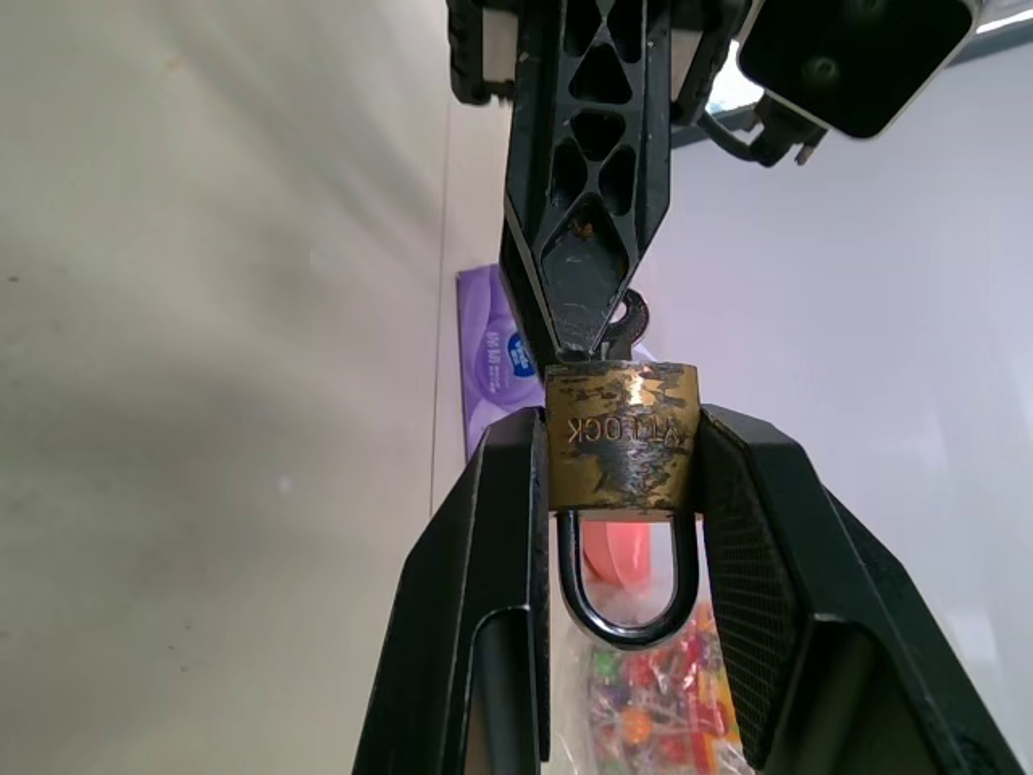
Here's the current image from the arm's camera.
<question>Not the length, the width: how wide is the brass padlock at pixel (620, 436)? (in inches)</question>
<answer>~0.8 in</answer>
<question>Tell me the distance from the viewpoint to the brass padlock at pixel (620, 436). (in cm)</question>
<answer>~9.2 cm</answer>
